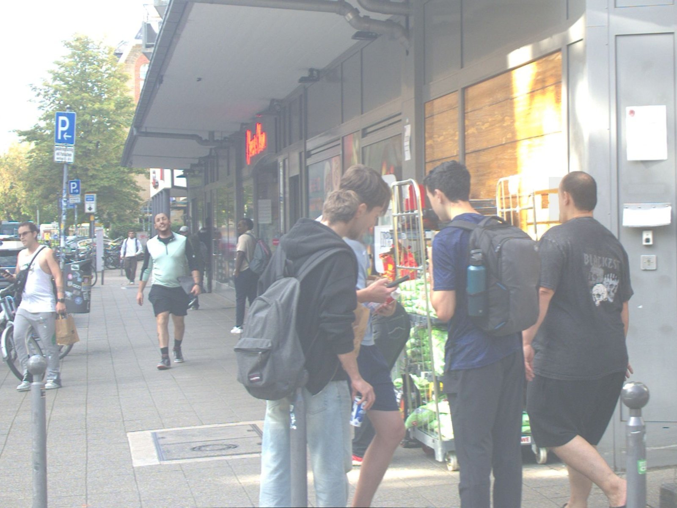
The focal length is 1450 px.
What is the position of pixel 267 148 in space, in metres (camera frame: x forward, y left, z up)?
(24.06, 1.17, 1.74)

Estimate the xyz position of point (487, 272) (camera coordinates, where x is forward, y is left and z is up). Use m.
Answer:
(6.04, -0.62, -0.08)

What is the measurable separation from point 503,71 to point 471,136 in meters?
0.92

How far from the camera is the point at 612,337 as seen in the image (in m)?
6.66

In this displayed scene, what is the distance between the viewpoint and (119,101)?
7719 centimetres

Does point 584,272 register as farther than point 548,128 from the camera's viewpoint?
No

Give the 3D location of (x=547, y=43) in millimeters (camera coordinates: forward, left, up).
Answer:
(9090, -1308, 1305)

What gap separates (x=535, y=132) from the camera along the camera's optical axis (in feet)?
30.8

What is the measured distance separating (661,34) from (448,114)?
3.77 m

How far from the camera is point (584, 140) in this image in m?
8.43

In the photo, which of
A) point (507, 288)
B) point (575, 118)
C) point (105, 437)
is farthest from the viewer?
point (105, 437)

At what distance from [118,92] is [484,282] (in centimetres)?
7358

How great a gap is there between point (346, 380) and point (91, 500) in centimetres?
272

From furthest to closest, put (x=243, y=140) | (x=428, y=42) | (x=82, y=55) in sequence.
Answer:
(x=82, y=55)
(x=243, y=140)
(x=428, y=42)

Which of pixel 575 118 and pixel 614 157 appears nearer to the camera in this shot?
pixel 614 157

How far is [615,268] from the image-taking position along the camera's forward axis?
21.8 ft

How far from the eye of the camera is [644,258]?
22.4 feet

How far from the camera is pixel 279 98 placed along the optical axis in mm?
21173

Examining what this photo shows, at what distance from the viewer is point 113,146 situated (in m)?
79.6

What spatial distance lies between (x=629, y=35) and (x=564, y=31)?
2.32 ft

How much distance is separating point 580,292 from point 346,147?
1052 centimetres

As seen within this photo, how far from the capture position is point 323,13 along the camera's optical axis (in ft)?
40.0

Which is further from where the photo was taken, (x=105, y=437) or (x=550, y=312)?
(x=105, y=437)
